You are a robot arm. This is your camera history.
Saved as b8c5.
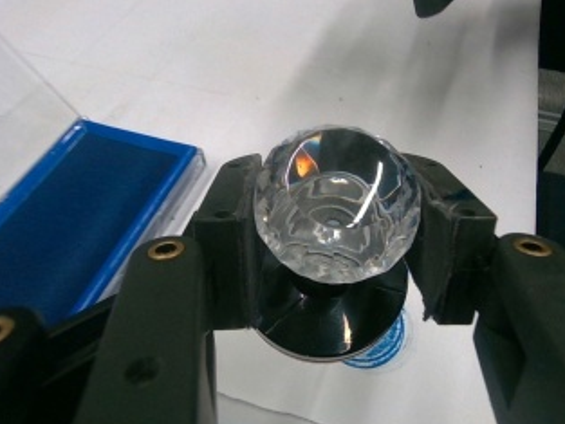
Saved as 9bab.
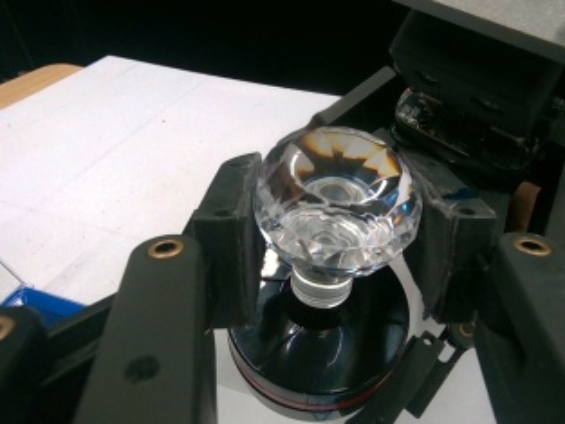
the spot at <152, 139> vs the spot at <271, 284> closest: spot at <271, 284>
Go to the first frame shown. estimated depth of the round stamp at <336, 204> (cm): 8
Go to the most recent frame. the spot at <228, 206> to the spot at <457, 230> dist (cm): 4
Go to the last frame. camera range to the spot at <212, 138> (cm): 38
